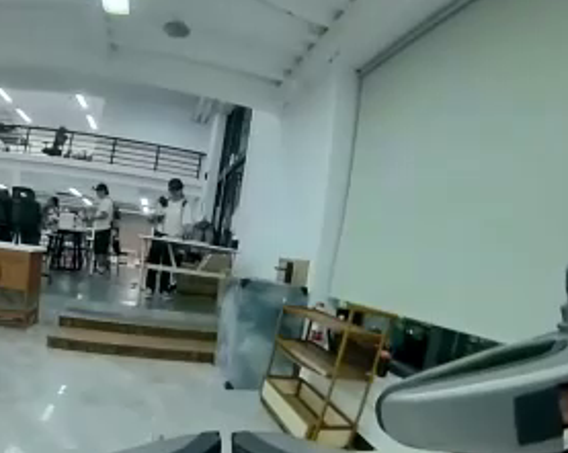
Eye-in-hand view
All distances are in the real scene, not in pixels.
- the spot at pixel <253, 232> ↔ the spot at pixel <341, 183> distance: 1.48 m
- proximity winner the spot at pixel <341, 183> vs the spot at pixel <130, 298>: The spot at pixel <341, 183>
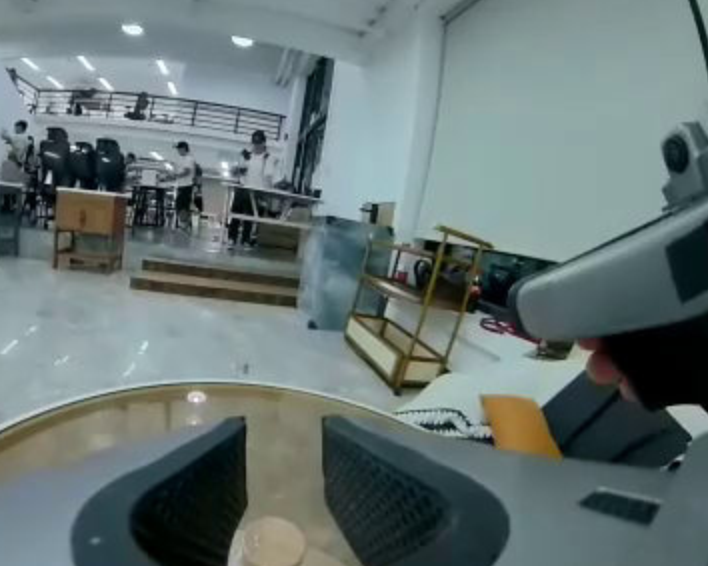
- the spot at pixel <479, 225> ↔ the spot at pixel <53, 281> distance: 3.04 m
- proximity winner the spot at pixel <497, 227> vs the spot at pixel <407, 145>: The spot at pixel <497, 227>
